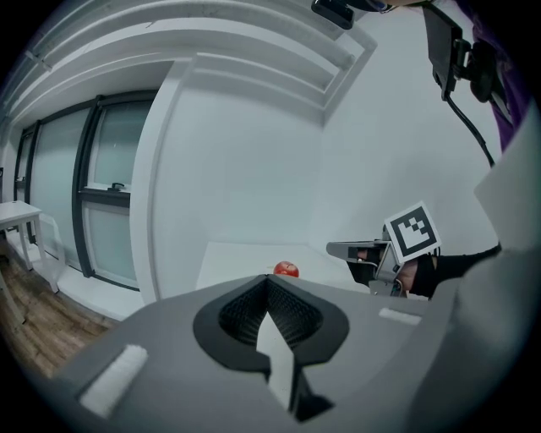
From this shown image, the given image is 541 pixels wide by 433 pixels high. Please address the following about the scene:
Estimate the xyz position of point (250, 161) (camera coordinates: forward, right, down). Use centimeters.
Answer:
(65.1, -10.2, -29.0)

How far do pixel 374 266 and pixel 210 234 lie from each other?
68.5 cm

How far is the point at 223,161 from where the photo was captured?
608 millimetres

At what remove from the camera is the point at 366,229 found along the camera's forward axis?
0.485 m

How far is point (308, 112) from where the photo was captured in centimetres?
70.9

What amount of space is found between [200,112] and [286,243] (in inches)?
35.90

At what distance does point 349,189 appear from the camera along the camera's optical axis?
581mm

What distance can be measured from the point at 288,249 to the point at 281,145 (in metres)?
0.610

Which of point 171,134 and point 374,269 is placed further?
point 171,134

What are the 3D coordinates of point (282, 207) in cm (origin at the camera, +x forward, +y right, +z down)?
(75.5, 7.8, -4.4)

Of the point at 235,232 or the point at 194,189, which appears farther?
the point at 235,232

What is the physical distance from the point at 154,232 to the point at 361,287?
1.019 m

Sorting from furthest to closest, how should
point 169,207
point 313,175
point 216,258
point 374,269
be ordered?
point 313,175, point 169,207, point 216,258, point 374,269

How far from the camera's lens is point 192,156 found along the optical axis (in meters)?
0.554

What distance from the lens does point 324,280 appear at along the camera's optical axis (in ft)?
1.479

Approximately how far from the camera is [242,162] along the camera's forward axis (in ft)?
2.094

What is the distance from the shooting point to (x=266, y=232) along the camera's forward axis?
748 mm
